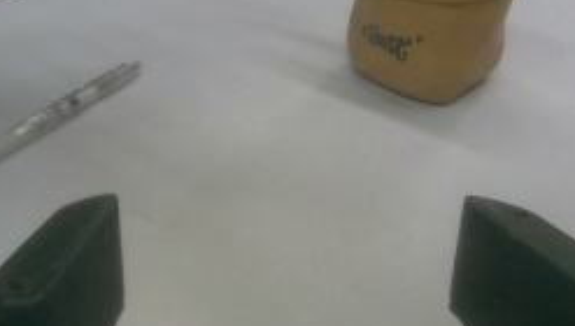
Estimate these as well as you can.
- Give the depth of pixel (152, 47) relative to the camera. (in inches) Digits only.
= 14.2
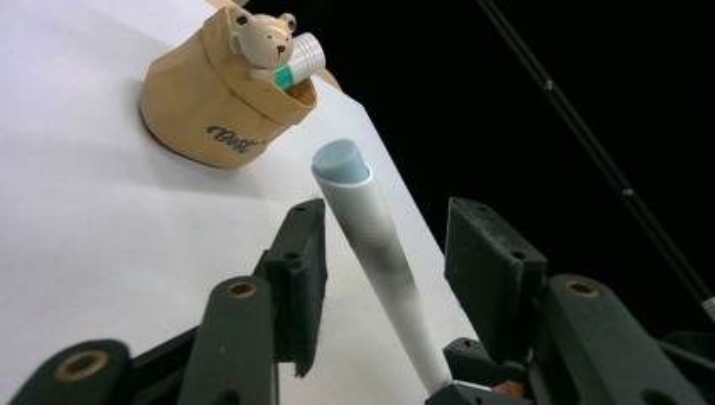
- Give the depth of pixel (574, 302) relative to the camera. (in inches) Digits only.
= 2.5
